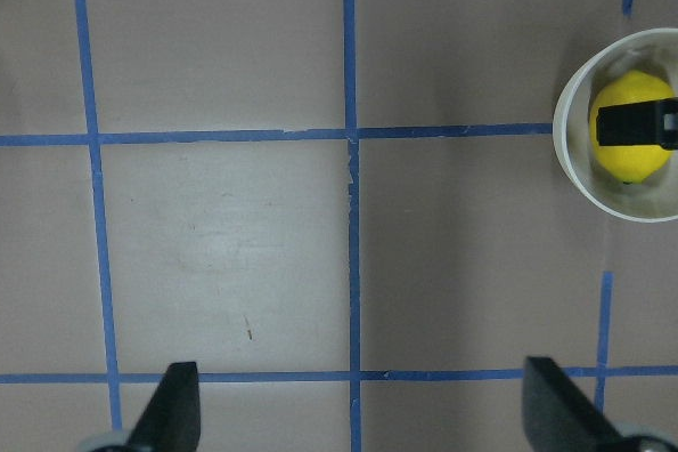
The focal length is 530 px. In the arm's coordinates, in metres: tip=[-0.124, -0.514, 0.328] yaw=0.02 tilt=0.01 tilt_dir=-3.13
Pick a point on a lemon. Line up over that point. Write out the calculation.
Lemon: at (630, 163)
Spot straight below the gripper: (337, 200)
Gap right in the image ~ 0.240 m
Gap up in the image ~ 0.033 m
Image right, in the arm's axes = (cos(yaw), sin(yaw)) = (cos(0.02), sin(0.02)) = (1.000, 0.020)
Image up, in the arm's axes = (-sin(yaw), cos(yaw)) = (-0.020, 1.000)
Move = gap right * image right + gap up * image up = 0.240 * (1.000, 0.020) + 0.033 * (-0.020, 1.000) = (0.239, 0.038) m
Goal = tip + move = (-0.124, -0.514) + (0.239, 0.038) = (0.115, -0.476) m
Distance to move = sqrt(0.239**2 + 0.038**2) = 0.242 m
Lined up to begin with (within 0.02 m)? 0.242 >= 0.02, so no
